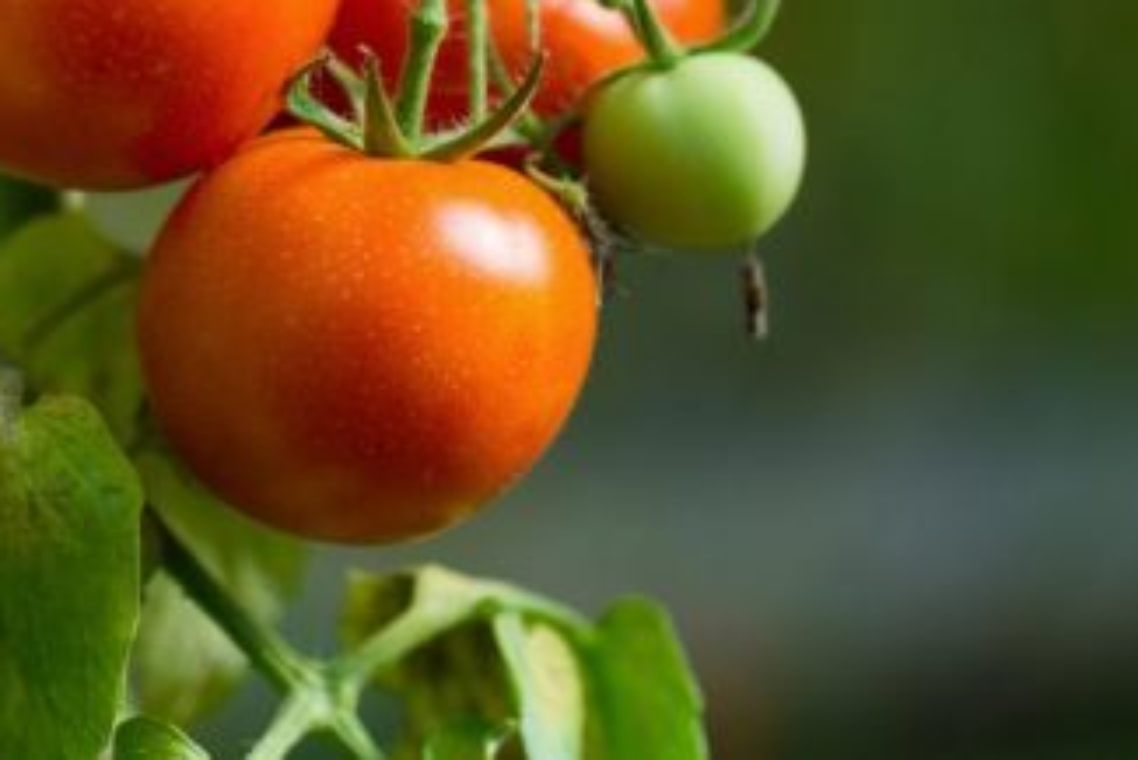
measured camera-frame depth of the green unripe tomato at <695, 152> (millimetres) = 622
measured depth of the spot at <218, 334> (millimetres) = 617
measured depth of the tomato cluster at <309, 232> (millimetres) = 612
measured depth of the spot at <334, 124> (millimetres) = 628
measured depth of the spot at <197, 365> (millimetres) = 619
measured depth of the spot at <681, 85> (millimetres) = 626
